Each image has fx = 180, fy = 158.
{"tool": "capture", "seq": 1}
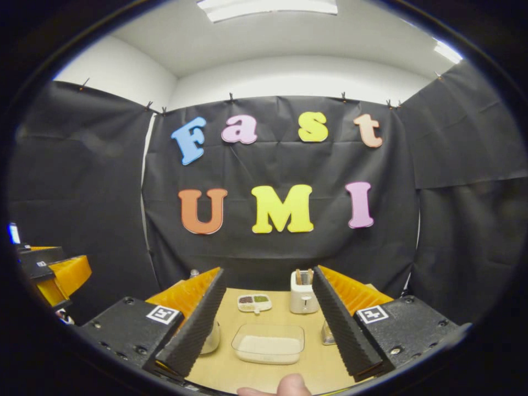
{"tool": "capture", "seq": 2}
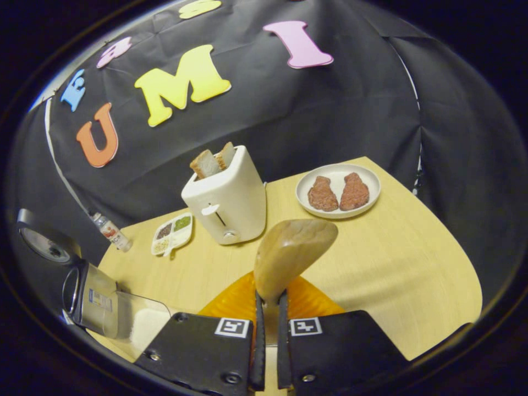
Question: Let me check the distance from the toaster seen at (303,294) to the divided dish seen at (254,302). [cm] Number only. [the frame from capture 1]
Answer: 27.2

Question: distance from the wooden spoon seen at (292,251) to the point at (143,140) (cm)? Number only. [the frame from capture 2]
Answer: 77.2

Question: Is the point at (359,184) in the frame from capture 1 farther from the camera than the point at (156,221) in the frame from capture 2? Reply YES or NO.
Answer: YES.

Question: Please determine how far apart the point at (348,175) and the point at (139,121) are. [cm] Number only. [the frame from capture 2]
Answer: 80.1

